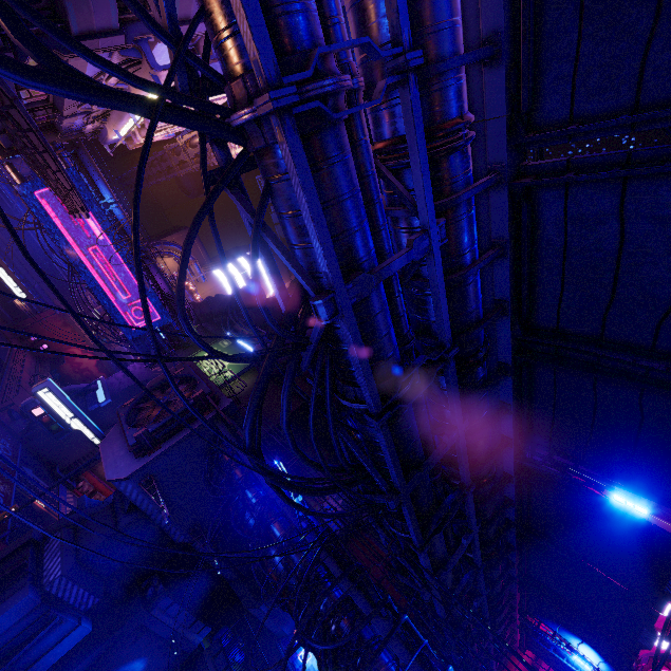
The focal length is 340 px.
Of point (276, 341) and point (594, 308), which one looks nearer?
point (276, 341)

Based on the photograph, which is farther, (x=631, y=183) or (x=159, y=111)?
(x=631, y=183)

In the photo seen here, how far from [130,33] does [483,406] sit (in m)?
15.6

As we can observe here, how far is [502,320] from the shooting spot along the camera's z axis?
332 inches

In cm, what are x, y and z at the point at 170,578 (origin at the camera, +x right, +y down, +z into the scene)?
(-996, 1467, 2041)

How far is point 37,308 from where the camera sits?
44.8 m

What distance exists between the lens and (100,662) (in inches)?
659

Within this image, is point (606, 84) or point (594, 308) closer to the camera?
point (606, 84)

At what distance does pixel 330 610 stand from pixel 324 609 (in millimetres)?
3758

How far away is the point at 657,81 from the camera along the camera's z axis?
487 centimetres

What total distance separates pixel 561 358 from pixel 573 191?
394cm

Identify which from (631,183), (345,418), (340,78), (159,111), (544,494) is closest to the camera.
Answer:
(159,111)

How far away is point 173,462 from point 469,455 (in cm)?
1330

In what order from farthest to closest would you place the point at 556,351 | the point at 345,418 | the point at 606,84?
the point at 345,418, the point at 556,351, the point at 606,84

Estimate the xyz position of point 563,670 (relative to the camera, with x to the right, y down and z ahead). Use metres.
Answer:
(12.68, 18.62, 18.85)

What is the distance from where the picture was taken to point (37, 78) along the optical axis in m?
3.21

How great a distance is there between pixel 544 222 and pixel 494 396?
5378 millimetres

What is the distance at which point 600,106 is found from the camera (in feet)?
17.8

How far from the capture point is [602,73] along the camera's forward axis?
17.1 ft

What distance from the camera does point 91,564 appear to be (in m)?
16.0

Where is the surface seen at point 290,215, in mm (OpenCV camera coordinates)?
(-658, -1740, 4879)

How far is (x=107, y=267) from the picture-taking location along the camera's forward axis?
29.0 meters

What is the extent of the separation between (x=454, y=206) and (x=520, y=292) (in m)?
2.99
